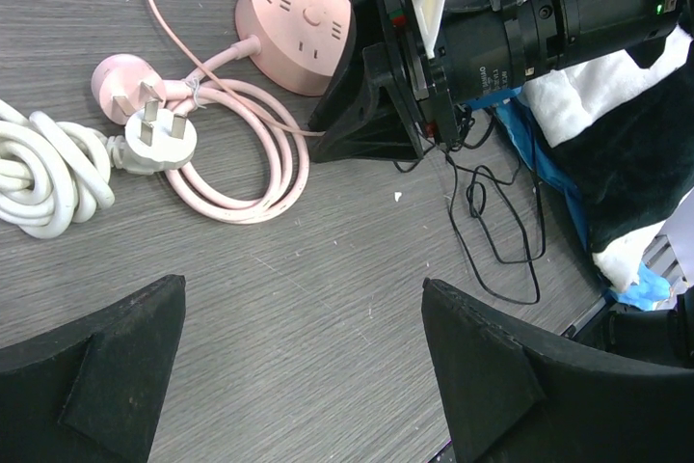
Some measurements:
lateral delta fingertips to the white plug left by 7.2 centimeters
How deep is the white plug relative to the fingertips, in the gripper's pointing direction? about 9.1 centimeters
